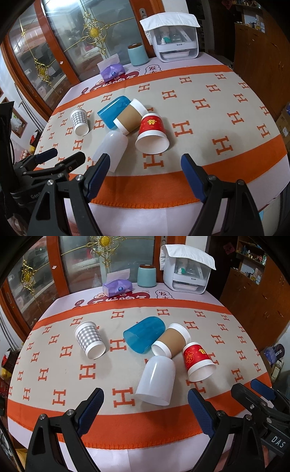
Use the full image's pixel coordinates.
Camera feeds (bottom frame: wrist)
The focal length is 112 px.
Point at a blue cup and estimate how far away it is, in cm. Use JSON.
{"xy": [143, 338], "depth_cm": 25.1}
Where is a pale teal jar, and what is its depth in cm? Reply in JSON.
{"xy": [147, 276], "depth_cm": 48.2}
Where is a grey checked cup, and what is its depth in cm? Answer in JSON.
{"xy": [88, 340], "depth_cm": 23.7}
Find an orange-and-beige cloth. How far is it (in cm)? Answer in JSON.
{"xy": [54, 374], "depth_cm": 24.2}
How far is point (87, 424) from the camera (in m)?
0.072
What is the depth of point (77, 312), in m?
0.403
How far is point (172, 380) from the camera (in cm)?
20.8
